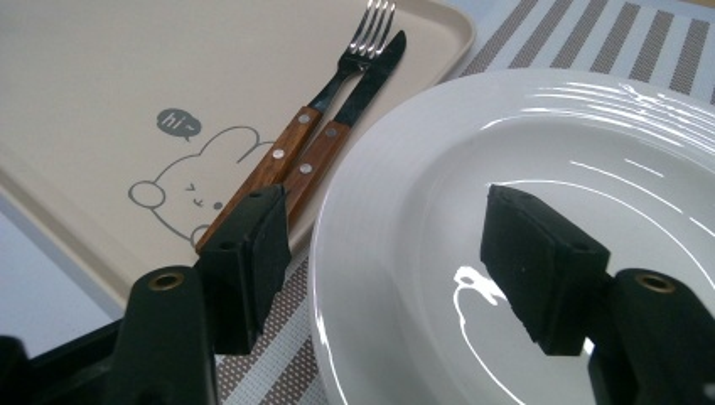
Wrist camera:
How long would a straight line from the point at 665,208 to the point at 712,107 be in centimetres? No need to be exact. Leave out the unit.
5
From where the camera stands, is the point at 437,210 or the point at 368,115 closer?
point at 437,210
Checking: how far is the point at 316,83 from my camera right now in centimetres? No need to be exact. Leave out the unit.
23
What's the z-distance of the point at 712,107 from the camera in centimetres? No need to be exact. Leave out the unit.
16
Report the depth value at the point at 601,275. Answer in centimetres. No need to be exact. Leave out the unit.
7
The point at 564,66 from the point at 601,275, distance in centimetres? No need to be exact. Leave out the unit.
22
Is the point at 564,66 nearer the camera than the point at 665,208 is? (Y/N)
N
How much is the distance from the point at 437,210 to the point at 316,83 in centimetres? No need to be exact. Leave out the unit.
12
